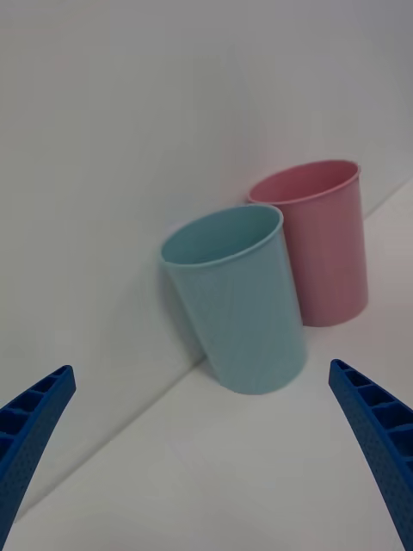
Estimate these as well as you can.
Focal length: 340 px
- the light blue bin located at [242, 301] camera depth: 39.5 cm.
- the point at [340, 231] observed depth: 46.3 cm.
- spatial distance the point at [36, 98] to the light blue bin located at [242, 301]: 30.9 cm.
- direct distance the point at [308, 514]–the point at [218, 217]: 37.2 cm.
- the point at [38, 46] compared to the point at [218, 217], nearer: The point at [38, 46].
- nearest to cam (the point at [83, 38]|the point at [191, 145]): The point at [83, 38].
